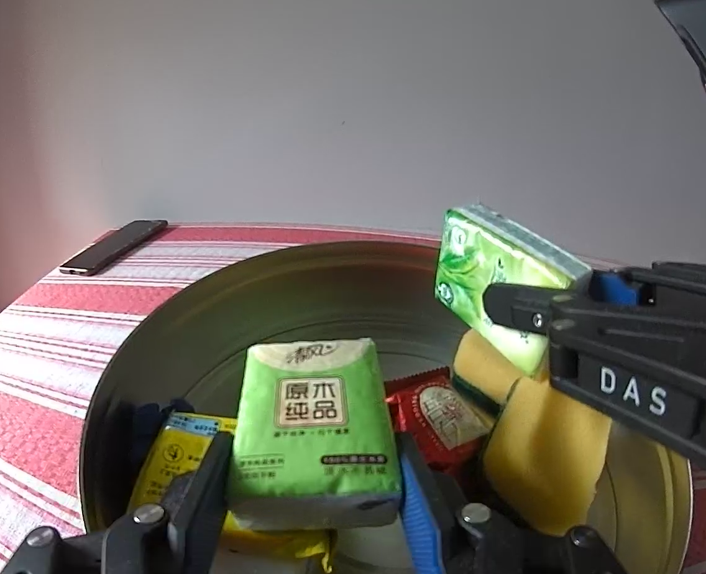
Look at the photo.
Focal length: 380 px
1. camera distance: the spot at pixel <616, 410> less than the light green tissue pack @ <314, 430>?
yes
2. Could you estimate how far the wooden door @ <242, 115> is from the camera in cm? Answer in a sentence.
This image doesn't seem to have a wooden door in it.
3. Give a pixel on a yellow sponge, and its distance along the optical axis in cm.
<547, 455>, 12.0 centimeters
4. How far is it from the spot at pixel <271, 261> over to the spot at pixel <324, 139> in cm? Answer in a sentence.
The actual distance between the spot at pixel <271, 261> and the spot at pixel <324, 139> is close to 24.7 centimeters.
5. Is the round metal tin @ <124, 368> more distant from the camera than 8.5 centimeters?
yes
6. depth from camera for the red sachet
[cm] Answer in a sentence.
Looking through the camera, the red sachet is about 15.0 centimeters away.
